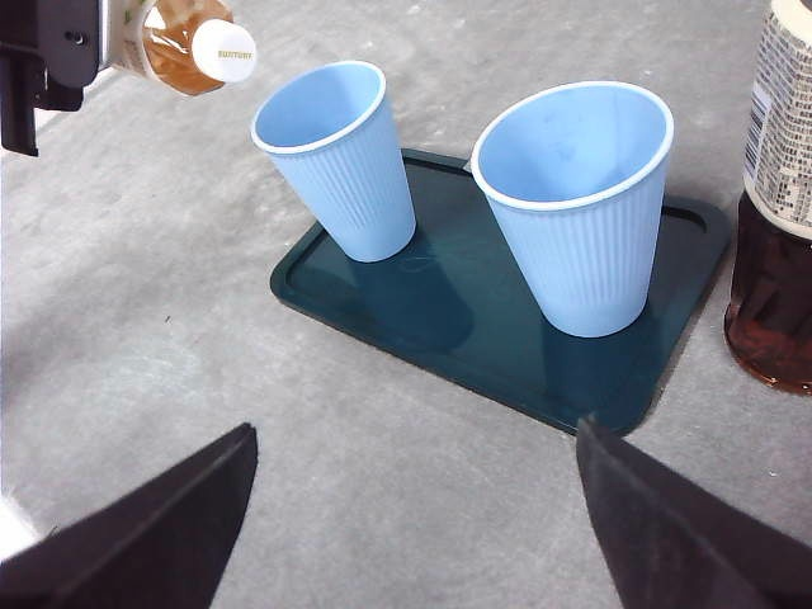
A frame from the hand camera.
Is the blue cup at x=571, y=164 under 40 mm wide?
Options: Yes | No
No
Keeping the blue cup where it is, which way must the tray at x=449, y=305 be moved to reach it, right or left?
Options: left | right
right
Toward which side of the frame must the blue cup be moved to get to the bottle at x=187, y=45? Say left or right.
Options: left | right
left
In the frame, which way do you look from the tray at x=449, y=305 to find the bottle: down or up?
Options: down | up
up
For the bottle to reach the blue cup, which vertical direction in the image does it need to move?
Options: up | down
down
